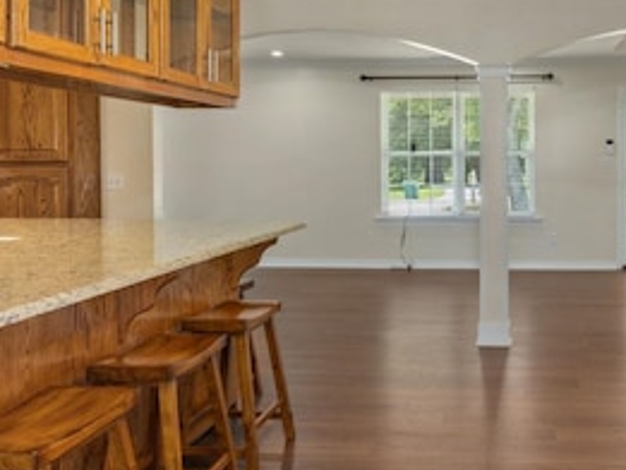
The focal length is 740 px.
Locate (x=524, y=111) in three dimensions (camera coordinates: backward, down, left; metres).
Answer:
(-7.16, -1.24, -2.13)

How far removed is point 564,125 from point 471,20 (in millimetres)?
3106

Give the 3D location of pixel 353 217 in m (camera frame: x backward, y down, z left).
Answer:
(-7.74, -0.19, -0.46)

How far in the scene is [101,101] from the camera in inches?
202

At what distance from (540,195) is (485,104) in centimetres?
296

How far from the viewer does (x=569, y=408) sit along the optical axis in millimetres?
3369

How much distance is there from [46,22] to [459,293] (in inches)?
180

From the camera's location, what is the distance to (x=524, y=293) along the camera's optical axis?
6068 mm

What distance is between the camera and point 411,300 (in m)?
5.99

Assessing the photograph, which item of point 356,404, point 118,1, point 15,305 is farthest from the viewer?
point 356,404

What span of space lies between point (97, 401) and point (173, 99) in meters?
1.41

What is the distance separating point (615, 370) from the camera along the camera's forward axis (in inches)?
152

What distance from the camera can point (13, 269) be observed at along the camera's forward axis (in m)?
2.36

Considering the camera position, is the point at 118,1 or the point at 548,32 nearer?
the point at 118,1

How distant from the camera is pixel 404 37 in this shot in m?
4.48

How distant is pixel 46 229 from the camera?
3.67 meters

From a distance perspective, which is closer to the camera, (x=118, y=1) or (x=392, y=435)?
(x=118, y=1)

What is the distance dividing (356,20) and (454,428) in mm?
2528

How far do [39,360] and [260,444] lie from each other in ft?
3.98

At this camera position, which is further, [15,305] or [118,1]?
[118,1]

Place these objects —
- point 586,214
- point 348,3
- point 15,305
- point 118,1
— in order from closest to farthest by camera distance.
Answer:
point 15,305
point 118,1
point 348,3
point 586,214

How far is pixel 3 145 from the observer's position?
4.87m

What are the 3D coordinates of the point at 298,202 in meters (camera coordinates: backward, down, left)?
(-7.87, -0.35, 0.10)
